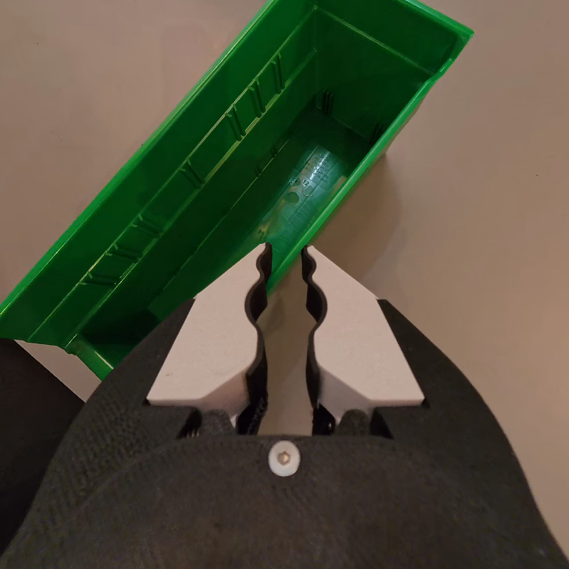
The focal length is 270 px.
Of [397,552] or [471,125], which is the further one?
[471,125]

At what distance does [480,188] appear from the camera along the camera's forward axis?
22.4 cm

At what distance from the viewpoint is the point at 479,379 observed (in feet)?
0.690

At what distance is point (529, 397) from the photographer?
0.675 ft

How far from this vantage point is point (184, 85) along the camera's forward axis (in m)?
0.261

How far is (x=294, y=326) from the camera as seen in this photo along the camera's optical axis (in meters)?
0.228

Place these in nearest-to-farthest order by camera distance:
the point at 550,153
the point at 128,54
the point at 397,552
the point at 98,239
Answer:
the point at 397,552 < the point at 98,239 < the point at 550,153 < the point at 128,54

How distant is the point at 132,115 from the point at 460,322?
14.11 inches

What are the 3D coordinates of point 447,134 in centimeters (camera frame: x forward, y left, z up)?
(23.1, -14.5, 13.4)

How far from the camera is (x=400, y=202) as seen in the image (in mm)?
230

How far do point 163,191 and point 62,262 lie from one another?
6.7 cm

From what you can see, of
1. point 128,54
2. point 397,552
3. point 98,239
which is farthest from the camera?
point 128,54

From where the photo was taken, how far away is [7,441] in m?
0.258

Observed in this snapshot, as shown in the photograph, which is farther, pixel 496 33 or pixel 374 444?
pixel 496 33

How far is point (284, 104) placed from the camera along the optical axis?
0.659ft

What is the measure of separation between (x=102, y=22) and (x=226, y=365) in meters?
0.408

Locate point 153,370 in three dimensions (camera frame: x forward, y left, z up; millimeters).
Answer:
(71, 34, -22)

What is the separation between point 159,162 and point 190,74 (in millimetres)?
181

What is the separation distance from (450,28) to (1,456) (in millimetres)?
468

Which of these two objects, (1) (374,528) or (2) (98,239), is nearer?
(1) (374,528)

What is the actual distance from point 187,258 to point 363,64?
19.5 cm

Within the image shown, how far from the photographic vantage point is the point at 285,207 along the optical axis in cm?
23.1

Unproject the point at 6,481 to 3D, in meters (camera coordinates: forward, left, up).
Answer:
(0.256, 0.253, -0.178)
